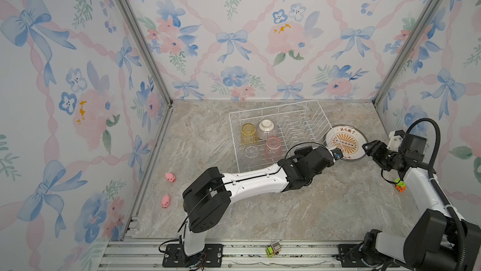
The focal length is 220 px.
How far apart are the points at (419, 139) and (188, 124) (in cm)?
97.4
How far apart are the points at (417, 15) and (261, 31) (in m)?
0.645
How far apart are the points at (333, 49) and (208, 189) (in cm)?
85.0
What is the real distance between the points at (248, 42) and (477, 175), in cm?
96.1
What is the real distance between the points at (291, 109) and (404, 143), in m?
0.602
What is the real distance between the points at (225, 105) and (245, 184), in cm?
77.0
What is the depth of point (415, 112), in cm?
97.0
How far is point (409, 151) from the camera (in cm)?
65.9
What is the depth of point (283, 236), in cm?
79.9
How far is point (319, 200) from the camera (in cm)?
88.2
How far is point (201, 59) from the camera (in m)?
1.061
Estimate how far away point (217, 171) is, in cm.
49.4
